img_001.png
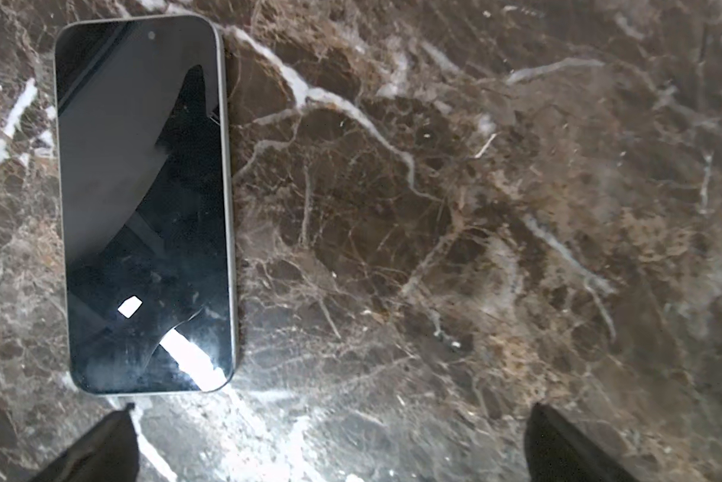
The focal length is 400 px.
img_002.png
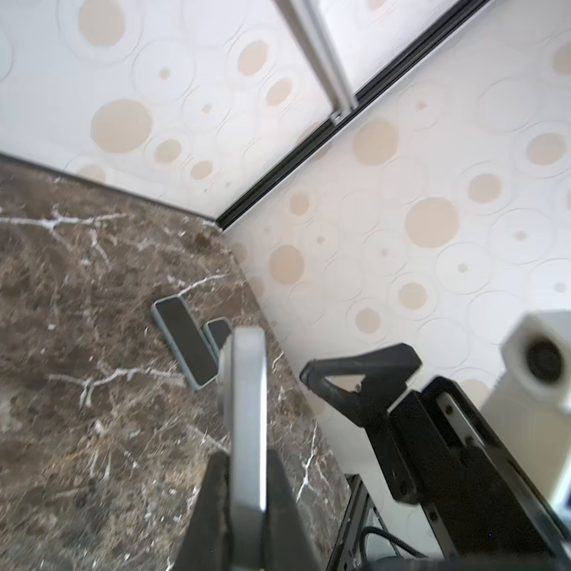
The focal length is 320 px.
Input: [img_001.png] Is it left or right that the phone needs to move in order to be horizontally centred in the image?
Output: Right
